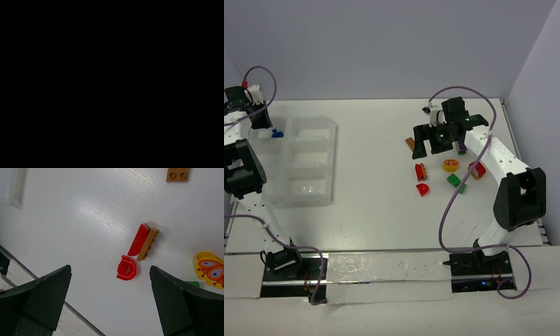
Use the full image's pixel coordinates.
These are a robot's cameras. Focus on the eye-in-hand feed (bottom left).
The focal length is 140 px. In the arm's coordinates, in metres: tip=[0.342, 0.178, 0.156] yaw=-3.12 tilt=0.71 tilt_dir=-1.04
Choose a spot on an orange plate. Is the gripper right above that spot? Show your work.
Orange plate: pixel (178, 174)
Going straight down, the gripper lands at: (136, 246)
Gap right in the image ≈ 0.058 m
Gap up in the image ≈ 0.118 m
Image right, in the arm's axes = (cos(yaw), sin(yaw)) = (cos(-3.12), sin(-3.12)) = (-1.000, -0.022)
Image up, in the arm's axes = (-sin(yaw), cos(yaw)) = (0.022, -1.000)
Move = gap right · image right + gap up · image up = 0.058 · (-1.000, -0.022) + 0.118 · (0.022, -1.000) = (-0.055, -0.119) m
Target = tip + move = (0.342, 0.178) + (-0.055, -0.119) = (0.287, 0.059) m
Length of the move = √((-0.055)² + (-0.119)²) = 0.131 m
Lined up (within 0.02 m)? 0.131 ≥ 0.02, so no
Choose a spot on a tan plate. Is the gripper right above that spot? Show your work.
Tan plate: pixel (148, 243)
Going straight down, the gripper lands at: (136, 246)
Gap right in the image ≈ 0.022 m
Gap up in the image ≈ 0.007 m
Image right, in the arm's axes = (cos(yaw), sin(yaw)) = (cos(-3.12), sin(-3.12)) = (-1.000, -0.022)
Image up, in the arm's axes = (-sin(yaw), cos(yaw)) = (0.022, -1.000)
Move = gap right · image right + gap up · image up = 0.022 · (-1.000, -0.022) + 0.007 · (0.022, -1.000) = (-0.022, -0.007) m
Target = tip + move = (0.342, 0.178) + (-0.022, -0.007) = (0.320, 0.171) m
Length of the move = √((-0.022)² + (-0.007)²) = 0.023 m
Lined up (within 0.02 m)? 0.023 ≥ 0.02, so no
